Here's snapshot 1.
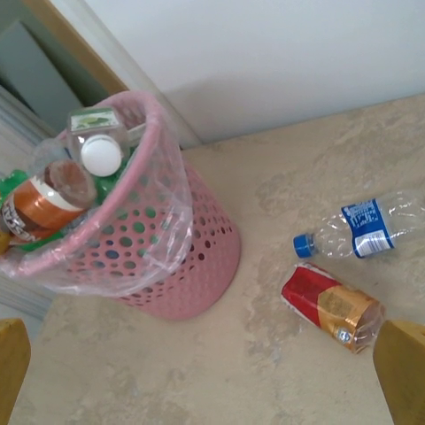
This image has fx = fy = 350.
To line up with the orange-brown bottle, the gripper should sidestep left.
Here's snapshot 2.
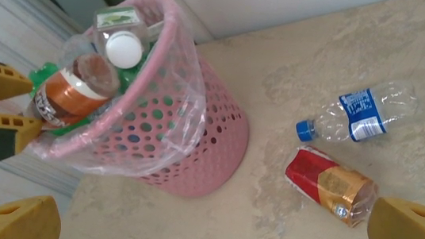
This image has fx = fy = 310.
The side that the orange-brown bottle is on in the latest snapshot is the left.
